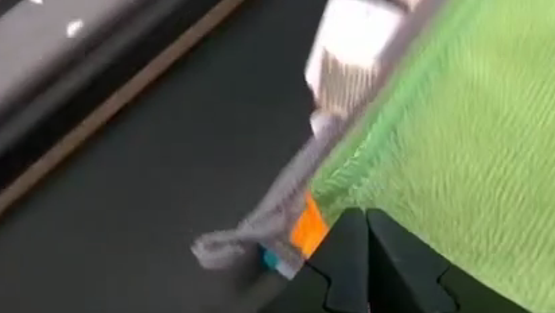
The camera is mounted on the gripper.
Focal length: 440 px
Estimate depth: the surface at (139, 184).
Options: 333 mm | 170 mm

170 mm

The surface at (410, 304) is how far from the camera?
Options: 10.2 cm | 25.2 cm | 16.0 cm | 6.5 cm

6.5 cm

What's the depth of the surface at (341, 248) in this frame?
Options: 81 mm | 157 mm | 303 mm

81 mm

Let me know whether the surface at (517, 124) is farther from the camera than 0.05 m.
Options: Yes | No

Yes

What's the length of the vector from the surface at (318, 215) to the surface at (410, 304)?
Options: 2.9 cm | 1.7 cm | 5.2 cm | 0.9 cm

5.2 cm

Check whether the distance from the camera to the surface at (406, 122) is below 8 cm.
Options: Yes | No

No

